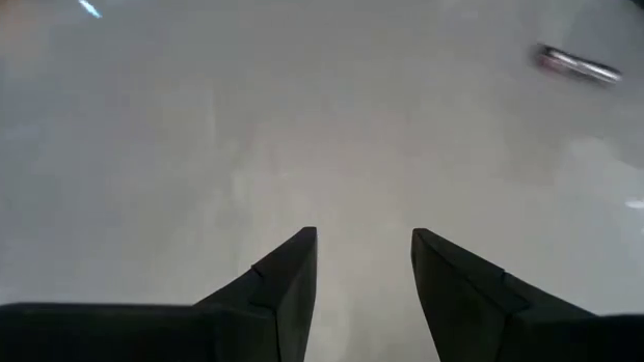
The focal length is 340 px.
Between the surface at (551,229) and the surface at (47,298), the one closer to the camera is the surface at (551,229).
Out of the surface at (556,15) and the surface at (464,156), closest to the camera is the surface at (464,156).
The surface at (397,201) and the surface at (47,298) are 20.5 centimetres apart.
The surface at (626,151) has a depth from the camera of 17.1 centimetres.
The depth at the surface at (497,186) is 17.5 centimetres.
From the viewpoint of this photo, the surface at (397,201) is 18.1 centimetres away.
